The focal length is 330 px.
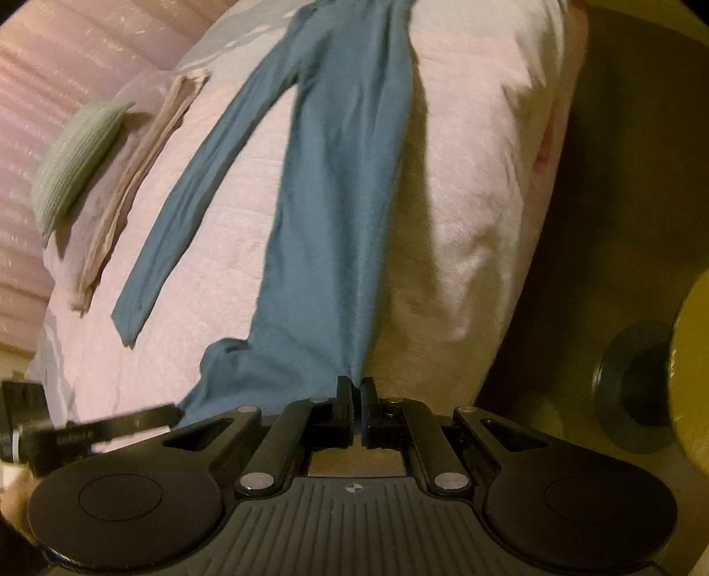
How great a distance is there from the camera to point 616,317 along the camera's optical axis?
57.9 centimetres

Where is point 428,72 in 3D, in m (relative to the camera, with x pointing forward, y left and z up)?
(0.292, -0.088, 0.258)

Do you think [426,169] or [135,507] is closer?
[135,507]

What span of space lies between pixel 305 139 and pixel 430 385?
27.5 centimetres

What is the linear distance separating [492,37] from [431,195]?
0.877ft

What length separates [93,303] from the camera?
644mm

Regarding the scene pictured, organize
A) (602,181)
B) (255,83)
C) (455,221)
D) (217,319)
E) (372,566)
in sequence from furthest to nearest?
1. (602,181)
2. (255,83)
3. (217,319)
4. (455,221)
5. (372,566)

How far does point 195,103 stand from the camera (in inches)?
25.89

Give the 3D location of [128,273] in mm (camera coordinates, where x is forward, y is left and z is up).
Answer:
(556, 452, 60)

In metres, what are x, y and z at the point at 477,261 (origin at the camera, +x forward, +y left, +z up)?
(0.239, -0.098, 0.032)

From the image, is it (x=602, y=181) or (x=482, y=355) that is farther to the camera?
(x=602, y=181)

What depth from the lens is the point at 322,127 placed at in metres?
0.311

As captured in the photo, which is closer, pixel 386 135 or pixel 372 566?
pixel 372 566

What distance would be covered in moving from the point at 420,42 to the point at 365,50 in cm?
7.3

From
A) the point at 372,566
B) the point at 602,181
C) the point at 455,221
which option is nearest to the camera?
the point at 372,566

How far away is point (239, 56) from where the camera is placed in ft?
2.037

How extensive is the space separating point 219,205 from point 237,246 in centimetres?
9.3

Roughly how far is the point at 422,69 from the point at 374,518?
15.71 inches

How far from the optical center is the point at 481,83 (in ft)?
0.851

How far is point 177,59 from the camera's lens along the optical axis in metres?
1.370

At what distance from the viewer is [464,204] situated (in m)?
0.236

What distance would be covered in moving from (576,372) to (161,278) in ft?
2.746

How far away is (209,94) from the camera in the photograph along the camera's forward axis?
0.628m
